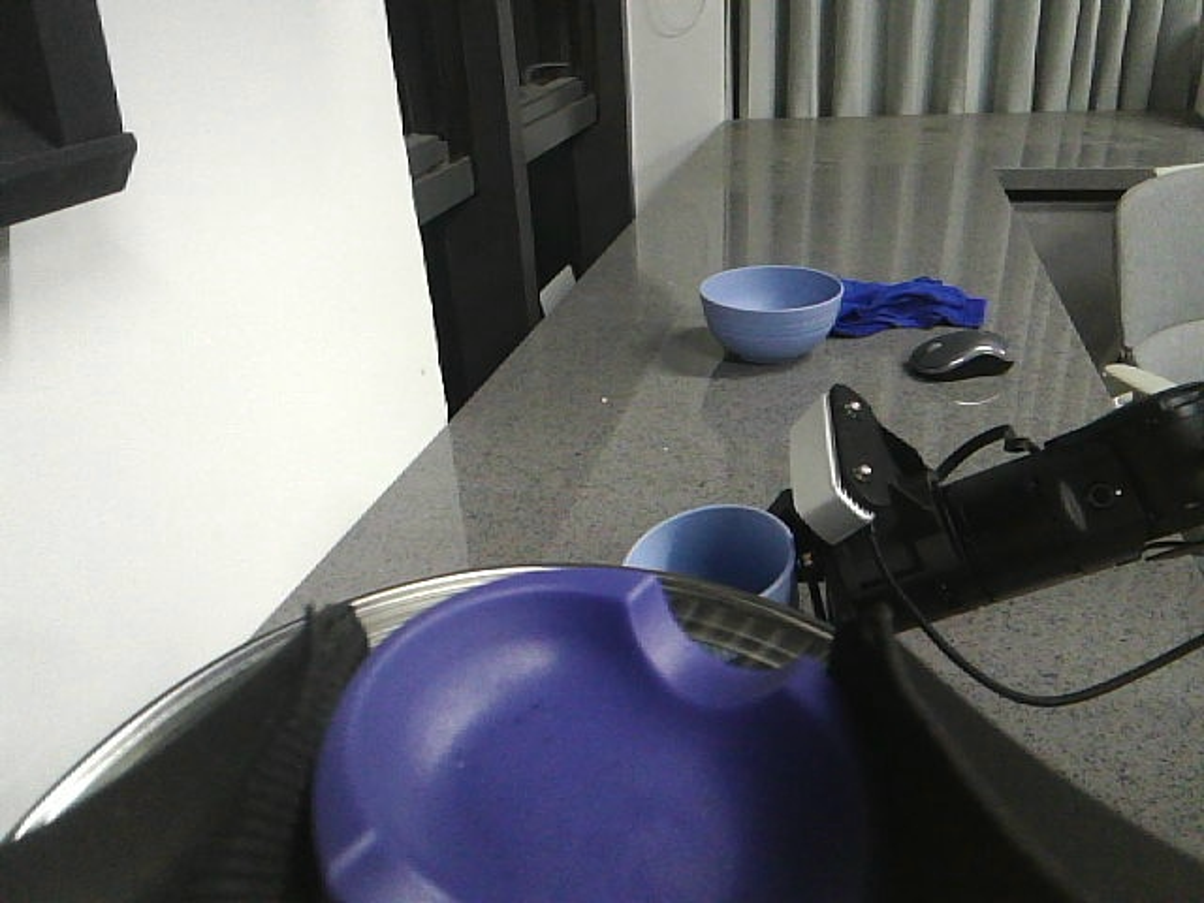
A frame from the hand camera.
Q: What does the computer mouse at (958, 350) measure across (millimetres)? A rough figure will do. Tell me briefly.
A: Around 48 millimetres across.
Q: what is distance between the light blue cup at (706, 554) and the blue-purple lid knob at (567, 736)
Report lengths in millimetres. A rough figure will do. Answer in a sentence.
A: It comes to 398 millimetres.
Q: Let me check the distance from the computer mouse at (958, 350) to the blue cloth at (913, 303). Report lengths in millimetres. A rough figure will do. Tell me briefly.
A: Somewhere around 147 millimetres.
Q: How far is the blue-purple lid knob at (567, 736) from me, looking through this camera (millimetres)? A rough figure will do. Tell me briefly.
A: 92 millimetres, roughly.
